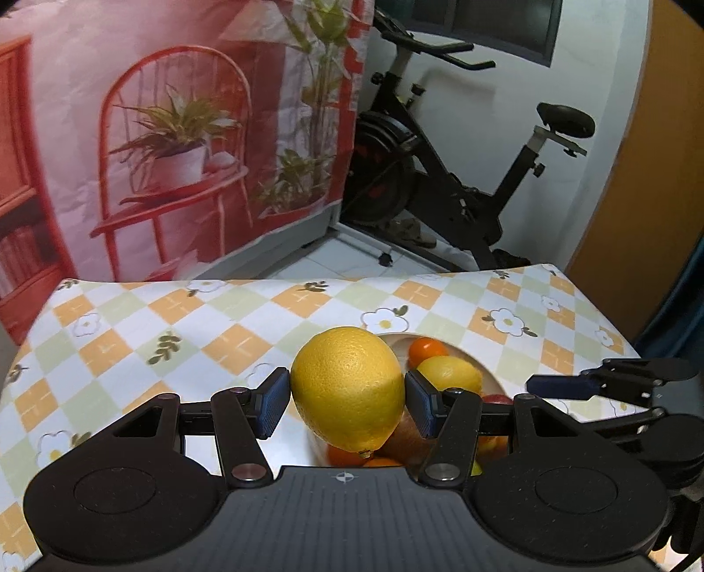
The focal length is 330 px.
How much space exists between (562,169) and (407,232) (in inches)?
30.96

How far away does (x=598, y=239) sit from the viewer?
67.0 centimetres

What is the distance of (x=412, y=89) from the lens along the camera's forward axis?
102.4 cm

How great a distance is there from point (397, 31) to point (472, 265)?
3.468ft

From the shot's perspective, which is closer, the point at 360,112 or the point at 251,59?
the point at 251,59

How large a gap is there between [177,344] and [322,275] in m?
0.964

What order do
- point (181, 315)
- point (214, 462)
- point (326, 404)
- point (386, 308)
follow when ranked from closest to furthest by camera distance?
point (326, 404), point (214, 462), point (181, 315), point (386, 308)

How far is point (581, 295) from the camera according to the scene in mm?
511

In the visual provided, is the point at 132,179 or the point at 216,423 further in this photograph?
the point at 132,179

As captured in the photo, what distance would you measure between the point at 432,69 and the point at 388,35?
474 millimetres

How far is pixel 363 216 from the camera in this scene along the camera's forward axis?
4.681 ft

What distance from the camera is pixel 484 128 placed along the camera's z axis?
3.892 ft

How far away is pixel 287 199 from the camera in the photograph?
105.3 centimetres

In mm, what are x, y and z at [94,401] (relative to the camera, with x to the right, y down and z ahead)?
(-252, 105, 247)

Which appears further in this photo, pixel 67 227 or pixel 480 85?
pixel 480 85

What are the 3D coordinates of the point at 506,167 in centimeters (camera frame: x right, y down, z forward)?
(69.4, -55.7, 121.5)

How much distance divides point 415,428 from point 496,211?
108.5 cm

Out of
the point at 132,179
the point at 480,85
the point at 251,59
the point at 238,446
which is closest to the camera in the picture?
the point at 238,446

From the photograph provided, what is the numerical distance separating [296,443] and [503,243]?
4.777 ft

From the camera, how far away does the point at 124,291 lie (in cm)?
37.8

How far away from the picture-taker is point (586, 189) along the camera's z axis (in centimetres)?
105.2

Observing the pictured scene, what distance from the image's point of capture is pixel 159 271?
2.429 feet

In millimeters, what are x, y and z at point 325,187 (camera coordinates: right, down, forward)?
(-73, -410, 1183)
